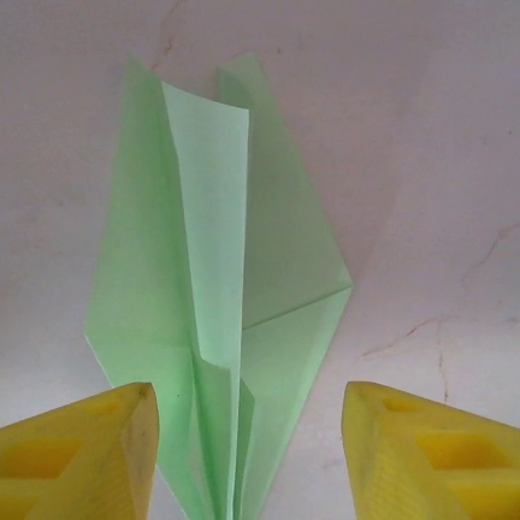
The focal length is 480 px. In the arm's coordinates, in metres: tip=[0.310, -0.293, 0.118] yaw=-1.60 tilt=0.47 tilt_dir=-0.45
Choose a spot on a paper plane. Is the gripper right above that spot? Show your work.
Paper plane: at (218, 291)
Where the gripper would land: (201, 312)
Offset right in the image ≈ 0.007 m
Offset up in the image ≈ 0.007 m
Image right, in the arm's axes = (cos(yaw), sin(yaw)) = (cos(-1.60), sin(-1.60)) = (-0.029, -1.000)
Image up, in the arm's axes = (-sin(yaw), cos(yaw)) = (1.000, -0.029)
Move = offset right × image right + offset up × image up = 0.007 × (-0.029, -1.000) + 0.007 × (1.000, -0.029) = (0.007, -0.007) m
Target = tip + move = (0.310, -0.293) + (0.007, -0.007) = (0.317, -0.300) m
Distance to move = √(0.007² + (-0.007)²) = 0.010 m
Lined up (within 0.02 m)? 0.010 < 0.02, so yes
